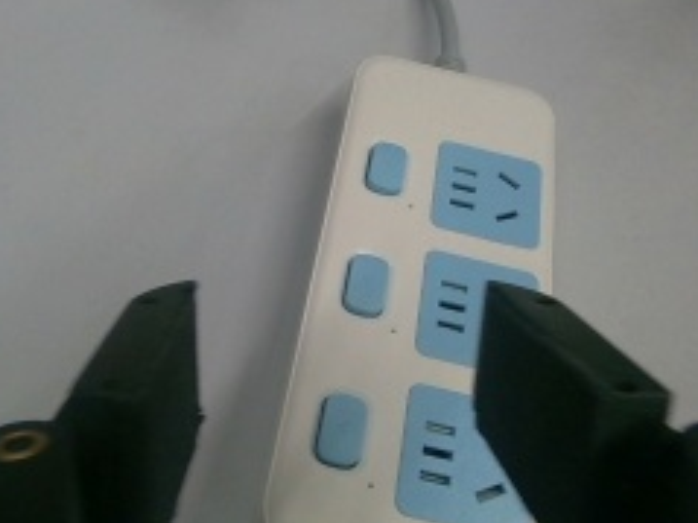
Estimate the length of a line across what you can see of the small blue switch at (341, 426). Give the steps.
True size ≈ 1.8 cm
Endpoints: (335, 465), (347, 396)
Size in the image = √((347 - 335)² + (465 - 396)²) = 70 px
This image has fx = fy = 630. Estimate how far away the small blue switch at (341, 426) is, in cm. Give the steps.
Distance from the camera = focal length × true size / size in the image = 630 × 1.8 / 70 = 16.2 cm
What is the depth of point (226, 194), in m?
0.222
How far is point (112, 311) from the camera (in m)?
0.198
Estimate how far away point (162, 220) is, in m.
0.215
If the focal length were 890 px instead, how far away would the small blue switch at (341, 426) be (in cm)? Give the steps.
Distance from the camera = focal length × true size / size in the image = 890 × 1.8 / 70 = 22.9 cm
